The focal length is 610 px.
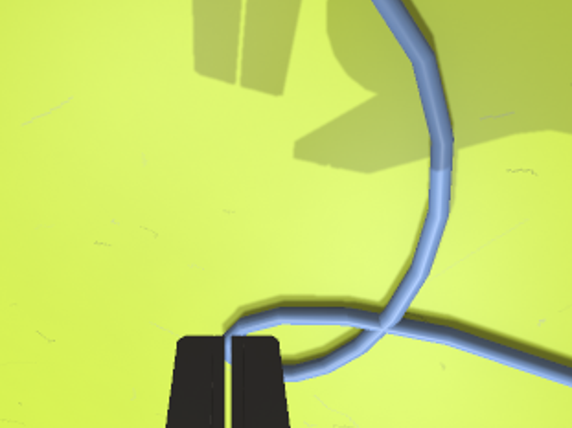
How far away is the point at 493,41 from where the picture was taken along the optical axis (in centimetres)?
12.1

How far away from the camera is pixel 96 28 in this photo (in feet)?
0.43

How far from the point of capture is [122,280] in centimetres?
17.9

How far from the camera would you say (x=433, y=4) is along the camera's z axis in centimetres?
11.8

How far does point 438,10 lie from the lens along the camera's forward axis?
118 mm

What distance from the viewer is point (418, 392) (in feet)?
0.62

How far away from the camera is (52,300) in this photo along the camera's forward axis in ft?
0.62

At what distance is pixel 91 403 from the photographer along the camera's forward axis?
219 mm
